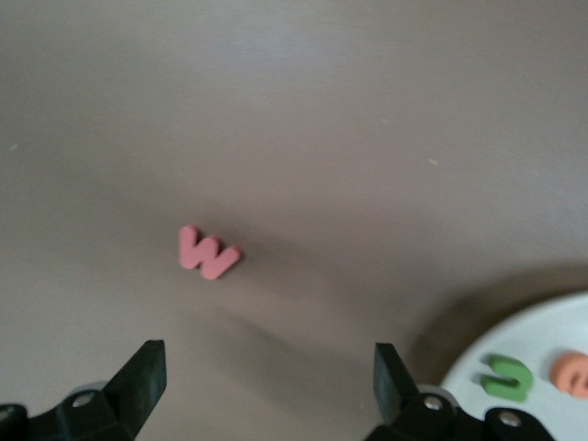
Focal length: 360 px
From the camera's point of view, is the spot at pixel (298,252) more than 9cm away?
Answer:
Yes.
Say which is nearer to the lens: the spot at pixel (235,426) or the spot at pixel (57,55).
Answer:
The spot at pixel (57,55).
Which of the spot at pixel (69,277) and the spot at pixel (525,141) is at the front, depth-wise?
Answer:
The spot at pixel (525,141).
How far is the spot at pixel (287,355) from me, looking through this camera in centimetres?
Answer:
22.6cm.
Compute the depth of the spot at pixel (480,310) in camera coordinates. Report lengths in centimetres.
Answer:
20.8cm.
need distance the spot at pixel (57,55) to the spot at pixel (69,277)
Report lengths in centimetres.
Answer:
13.1cm.
